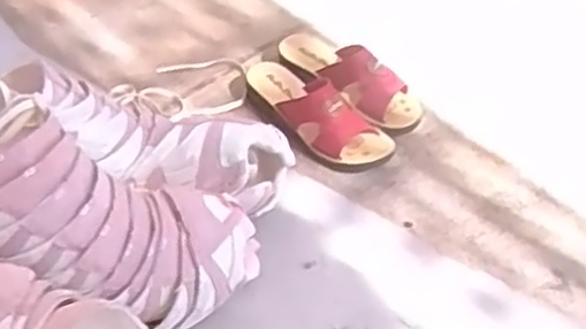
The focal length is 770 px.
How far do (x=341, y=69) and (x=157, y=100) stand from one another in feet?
0.827

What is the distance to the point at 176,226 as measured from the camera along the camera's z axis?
74.9 cm

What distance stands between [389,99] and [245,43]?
0.801 feet

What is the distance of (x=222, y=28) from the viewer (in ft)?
3.816

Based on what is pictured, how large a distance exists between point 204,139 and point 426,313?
0.310m

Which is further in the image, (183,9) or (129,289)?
(183,9)

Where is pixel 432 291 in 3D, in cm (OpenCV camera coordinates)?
(15.7, 14.3, 87.2)

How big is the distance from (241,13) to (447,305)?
575mm

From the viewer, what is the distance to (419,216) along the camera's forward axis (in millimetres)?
950

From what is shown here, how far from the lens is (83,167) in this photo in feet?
2.338

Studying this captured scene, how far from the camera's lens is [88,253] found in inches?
27.36

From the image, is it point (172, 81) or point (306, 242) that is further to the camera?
point (172, 81)

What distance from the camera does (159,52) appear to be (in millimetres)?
1112

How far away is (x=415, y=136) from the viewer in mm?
1033

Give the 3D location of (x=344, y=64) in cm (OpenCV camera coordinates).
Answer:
(6.9, -13.2, 102.8)

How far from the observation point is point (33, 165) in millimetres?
667

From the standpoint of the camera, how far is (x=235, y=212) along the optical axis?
0.777 metres

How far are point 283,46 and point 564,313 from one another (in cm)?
51.0

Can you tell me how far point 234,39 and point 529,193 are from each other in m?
0.471

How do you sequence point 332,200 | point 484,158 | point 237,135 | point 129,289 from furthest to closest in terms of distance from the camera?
point 484,158 → point 332,200 → point 237,135 → point 129,289

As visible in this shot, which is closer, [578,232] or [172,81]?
[578,232]

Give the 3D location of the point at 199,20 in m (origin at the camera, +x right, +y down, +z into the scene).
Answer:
(-0.141, -0.218, 1.168)

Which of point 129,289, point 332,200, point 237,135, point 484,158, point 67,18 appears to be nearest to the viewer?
point 129,289
